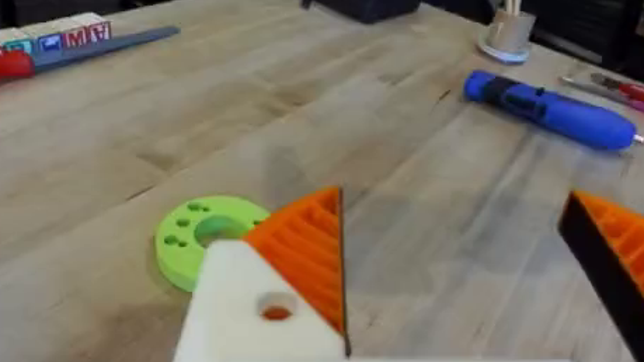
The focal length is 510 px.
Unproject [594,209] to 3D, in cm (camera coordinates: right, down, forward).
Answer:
(8.3, 0.9, 15.3)

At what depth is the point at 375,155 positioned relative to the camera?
1.713 feet

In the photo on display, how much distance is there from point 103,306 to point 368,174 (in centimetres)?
26.0

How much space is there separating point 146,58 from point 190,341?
0.56 metres

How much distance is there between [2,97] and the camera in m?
0.49

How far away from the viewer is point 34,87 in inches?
20.37

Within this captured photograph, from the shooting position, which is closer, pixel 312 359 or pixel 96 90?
pixel 312 359

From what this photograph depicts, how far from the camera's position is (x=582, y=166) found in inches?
22.71

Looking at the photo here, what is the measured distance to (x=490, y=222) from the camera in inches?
18.24

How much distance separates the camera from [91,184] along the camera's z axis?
1.367ft

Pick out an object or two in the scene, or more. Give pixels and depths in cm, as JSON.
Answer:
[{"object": "small orange ribbed plastic wedge", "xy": [307, 251], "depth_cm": 13.8}]

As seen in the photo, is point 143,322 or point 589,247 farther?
point 143,322

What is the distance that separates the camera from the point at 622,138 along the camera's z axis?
23.46 inches

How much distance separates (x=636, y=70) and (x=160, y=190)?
5.975 ft

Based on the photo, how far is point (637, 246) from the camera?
5.35 inches

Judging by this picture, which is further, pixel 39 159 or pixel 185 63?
pixel 185 63

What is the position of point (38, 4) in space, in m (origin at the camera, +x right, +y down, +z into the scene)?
(-1.412, -0.878, 2.579)

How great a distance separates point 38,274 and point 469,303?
30.0cm
